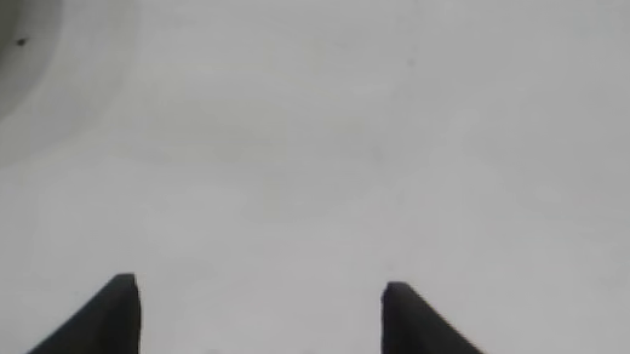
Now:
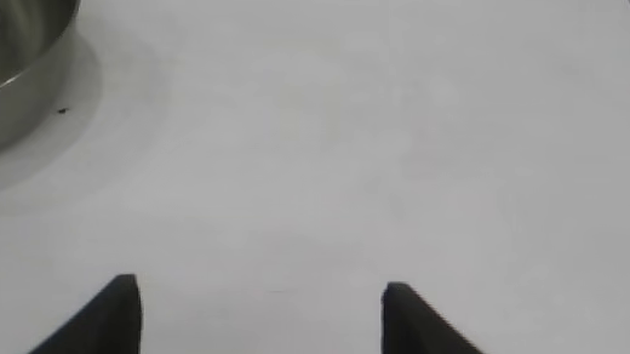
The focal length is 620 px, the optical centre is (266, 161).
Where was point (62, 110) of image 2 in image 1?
[20, 42]
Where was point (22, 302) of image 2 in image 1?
[0, 272]
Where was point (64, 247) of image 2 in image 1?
[37, 211]
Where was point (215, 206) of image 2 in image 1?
[188, 161]
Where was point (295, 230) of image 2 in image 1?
[269, 189]
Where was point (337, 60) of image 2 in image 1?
out of view
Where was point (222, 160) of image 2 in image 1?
[195, 105]
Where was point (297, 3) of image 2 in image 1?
out of view
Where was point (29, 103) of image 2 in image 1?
out of view
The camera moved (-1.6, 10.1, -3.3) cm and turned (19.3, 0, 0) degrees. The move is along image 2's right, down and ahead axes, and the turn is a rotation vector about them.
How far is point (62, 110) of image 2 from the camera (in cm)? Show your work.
In image 1: (20, 42)
Lens distortion: small
With the camera's turn undone = (20, 42) rotated by (-19.3, 0, 0) degrees = (22, 253)
Parallax in y = 253 - 110 = 143 px
Pixels from centre = 253 - 161 = 92 px
Depth = (focal length * move down - pixels from centre * move ahead) / parallax = (620 * 10.1 - 92 * (-3.3)) / 143 = (6262 - (-303.6)) / 143 = 6565.6 / 143 = 45.9 cm
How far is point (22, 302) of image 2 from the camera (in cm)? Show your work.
In image 1: (0, 272)
Lens distortion: small
With the camera's turn undone = (0, 272) rotated by (-19.3, 0, 0) degrees = (-35, 511)
Parallax in y = 511 - 302 = 209 px
Pixels from centre = 511 - 161 = 350 px
Depth = (focal length * move down - pixels from centre * move ahead) / parallax = (620 * 10.1 - 350 * (-3.3)) / 209 = (6262 - (-1155)) / 209 = 7417 / 209 = 35.5 cm
